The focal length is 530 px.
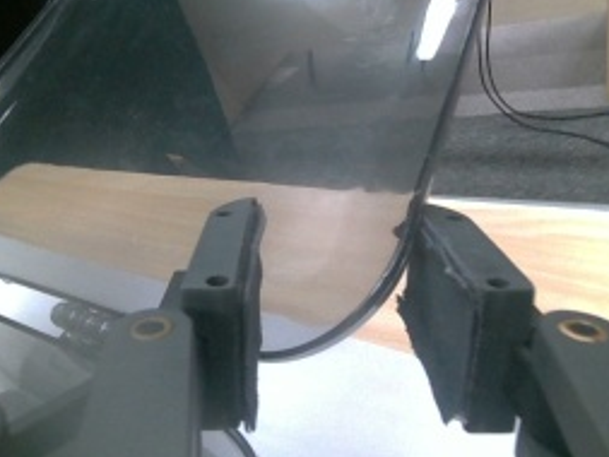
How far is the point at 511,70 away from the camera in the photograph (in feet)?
4.867

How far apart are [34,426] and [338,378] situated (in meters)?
0.152

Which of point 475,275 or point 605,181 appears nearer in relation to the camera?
point 475,275

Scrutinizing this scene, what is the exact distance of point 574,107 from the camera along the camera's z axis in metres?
1.293

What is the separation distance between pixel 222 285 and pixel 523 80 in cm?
154.7

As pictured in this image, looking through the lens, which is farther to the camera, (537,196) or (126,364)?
(537,196)

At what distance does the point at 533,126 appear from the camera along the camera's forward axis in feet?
4.266

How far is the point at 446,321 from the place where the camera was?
80mm

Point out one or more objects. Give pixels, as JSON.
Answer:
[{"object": "lid", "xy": [239, 80]}]

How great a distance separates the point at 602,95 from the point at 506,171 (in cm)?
33.1

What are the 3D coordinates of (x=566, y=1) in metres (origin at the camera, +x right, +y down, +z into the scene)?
(0.558, -0.485, 1.108)

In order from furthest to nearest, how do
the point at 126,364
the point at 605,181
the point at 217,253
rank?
the point at 605,181 → the point at 217,253 → the point at 126,364

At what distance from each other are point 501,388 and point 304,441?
0.418 ft

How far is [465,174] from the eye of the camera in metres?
1.266

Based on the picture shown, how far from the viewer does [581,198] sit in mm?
1092

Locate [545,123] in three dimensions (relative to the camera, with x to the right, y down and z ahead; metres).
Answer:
(0.589, -0.257, 1.288)

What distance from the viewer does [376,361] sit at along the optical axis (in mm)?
199

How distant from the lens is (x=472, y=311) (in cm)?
7.2
